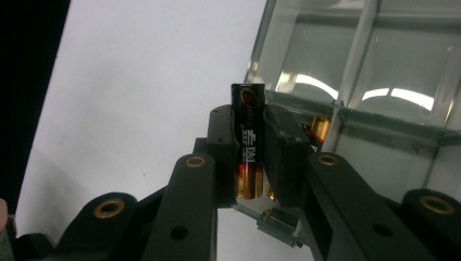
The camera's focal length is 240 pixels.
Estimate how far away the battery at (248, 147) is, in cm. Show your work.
Real span ≈ 5.1 cm
Endpoints: (248, 84), (248, 198)
Span in pixels = 198 − 84 = 114 px
Depth = focal length × real span / span in pixels = 240 × 5.1 / 114 = 10.7 cm
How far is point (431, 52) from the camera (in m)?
0.124
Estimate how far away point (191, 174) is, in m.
0.067
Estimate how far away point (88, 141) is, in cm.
26.3
